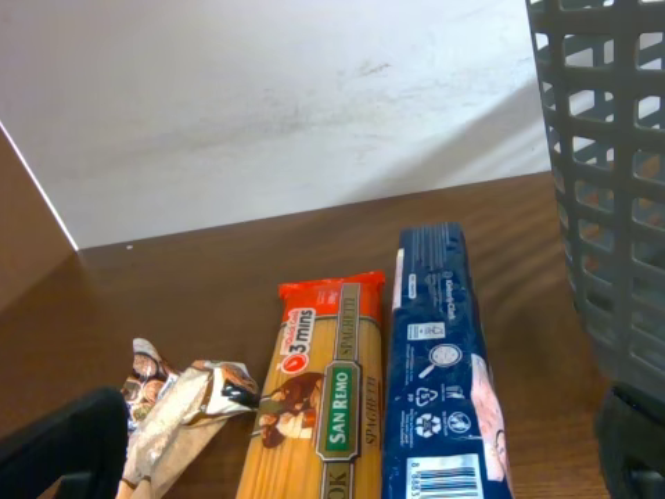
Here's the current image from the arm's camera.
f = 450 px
the blue packet at (446, 462) along-axis offset from the jaw tips = 6.1 centimeters.
lateral move to align with the blue packet at (446, 462) = 3.0 centimeters to the right.
Gripper-view vertical move to the blue packet at (446, 462) = Down.
